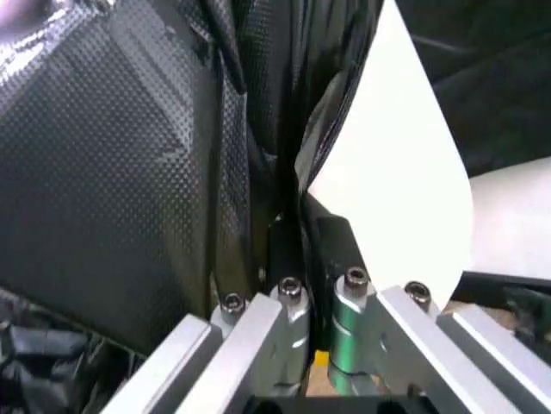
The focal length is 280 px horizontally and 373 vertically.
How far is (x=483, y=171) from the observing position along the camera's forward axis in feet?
1.28

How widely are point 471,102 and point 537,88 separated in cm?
6.2

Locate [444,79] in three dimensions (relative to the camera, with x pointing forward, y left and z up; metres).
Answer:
(0.367, -0.230, 0.129)

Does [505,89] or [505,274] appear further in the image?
[505,274]

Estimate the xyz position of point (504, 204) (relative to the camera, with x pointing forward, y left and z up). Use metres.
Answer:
(0.415, -0.351, 0.005)

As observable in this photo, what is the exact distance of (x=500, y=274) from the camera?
46.0 centimetres

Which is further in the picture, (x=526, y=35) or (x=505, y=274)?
(x=505, y=274)

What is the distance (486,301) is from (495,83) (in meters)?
0.30

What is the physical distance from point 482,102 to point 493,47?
0.05 meters

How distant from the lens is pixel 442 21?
1.129 ft

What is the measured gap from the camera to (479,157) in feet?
1.25

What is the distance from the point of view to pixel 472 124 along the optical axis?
14.55 inches

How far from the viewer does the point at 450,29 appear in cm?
34.3

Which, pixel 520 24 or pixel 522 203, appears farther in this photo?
pixel 522 203

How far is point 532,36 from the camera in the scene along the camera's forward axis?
301mm

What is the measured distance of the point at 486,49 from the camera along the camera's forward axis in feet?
1.08

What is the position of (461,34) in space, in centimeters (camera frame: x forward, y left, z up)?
(33.7, -23.2, 16.0)

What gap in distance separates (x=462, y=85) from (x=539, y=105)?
8.0 centimetres

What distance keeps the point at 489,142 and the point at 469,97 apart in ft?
0.18

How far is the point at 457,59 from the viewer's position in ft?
1.15

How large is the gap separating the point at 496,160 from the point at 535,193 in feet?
0.23
